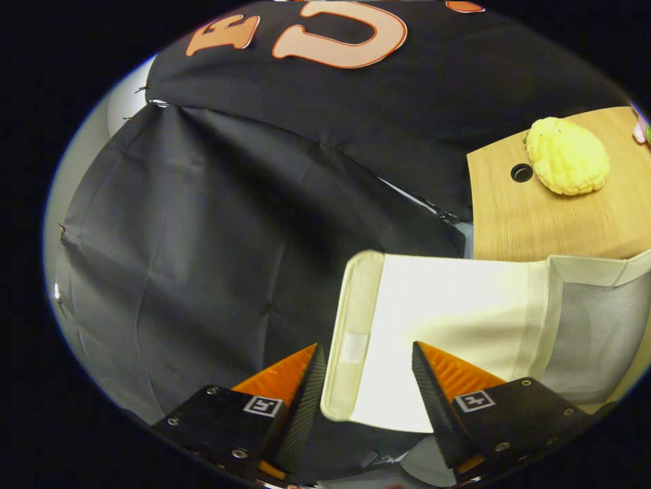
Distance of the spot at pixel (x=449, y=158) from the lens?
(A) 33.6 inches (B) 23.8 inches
(B)
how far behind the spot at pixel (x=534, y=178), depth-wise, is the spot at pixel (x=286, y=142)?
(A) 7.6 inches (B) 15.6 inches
(B)
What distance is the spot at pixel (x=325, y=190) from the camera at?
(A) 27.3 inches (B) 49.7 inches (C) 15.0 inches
(A)
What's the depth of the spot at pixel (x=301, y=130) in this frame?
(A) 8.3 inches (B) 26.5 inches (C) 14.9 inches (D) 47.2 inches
(B)
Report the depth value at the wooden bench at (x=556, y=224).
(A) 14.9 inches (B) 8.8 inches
(B)
